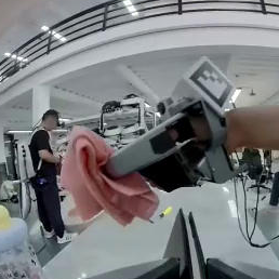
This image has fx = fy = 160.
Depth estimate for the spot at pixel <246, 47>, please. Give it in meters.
~1.905 m

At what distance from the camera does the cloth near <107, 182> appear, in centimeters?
~15.9 cm

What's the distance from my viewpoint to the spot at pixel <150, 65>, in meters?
~3.340 m

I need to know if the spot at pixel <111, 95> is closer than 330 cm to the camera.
No

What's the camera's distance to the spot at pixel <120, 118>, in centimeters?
~264.9 cm

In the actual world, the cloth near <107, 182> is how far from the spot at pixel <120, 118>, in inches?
~99.6 in

